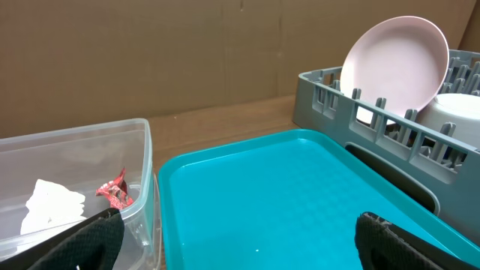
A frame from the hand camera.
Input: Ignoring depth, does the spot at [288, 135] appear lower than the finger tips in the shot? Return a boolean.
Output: False.
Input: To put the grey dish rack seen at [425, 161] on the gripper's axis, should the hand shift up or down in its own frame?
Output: For pointing at the grey dish rack seen at [425, 161], the required vertical shift in gripper coordinates is down.
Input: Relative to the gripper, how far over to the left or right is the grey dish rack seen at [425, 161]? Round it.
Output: Roughly 23 centimeters right for the grey dish rack seen at [425, 161].
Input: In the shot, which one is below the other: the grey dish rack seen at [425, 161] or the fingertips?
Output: In the shot, the fingertips are below the grey dish rack seen at [425, 161].
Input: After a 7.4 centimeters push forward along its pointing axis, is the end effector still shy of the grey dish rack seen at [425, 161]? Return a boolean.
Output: true
